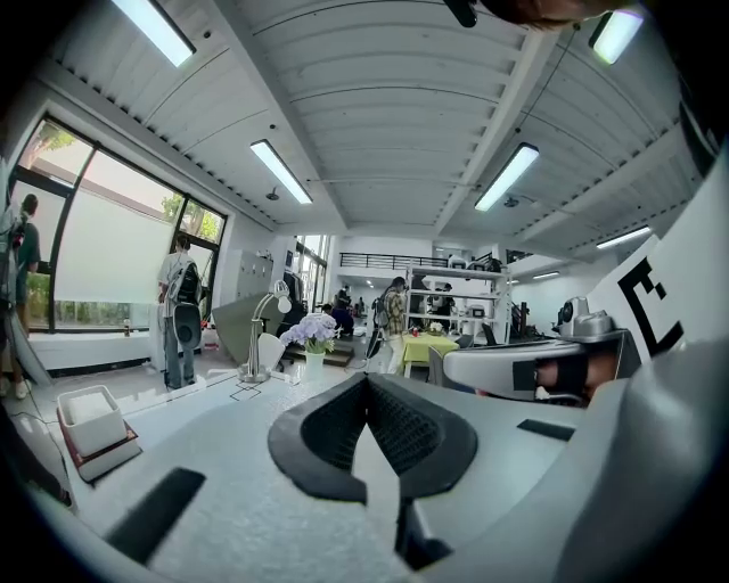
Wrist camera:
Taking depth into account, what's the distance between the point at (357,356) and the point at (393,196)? They're about 119.1 in apart.
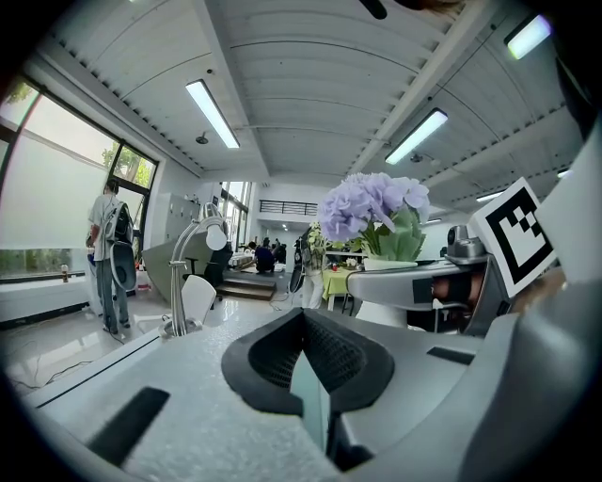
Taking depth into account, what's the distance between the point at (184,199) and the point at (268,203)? They're about 97.1 in apart.
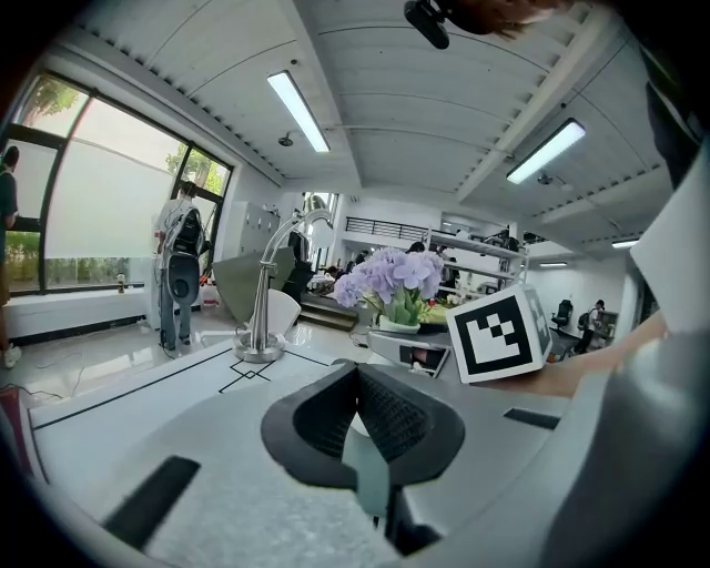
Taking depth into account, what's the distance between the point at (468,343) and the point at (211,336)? They're about 49.2 in apart.
